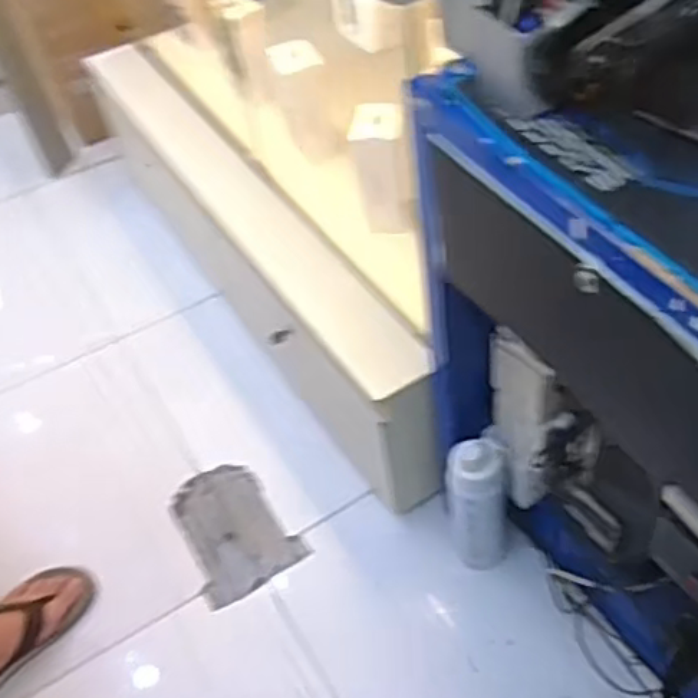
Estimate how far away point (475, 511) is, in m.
1.213
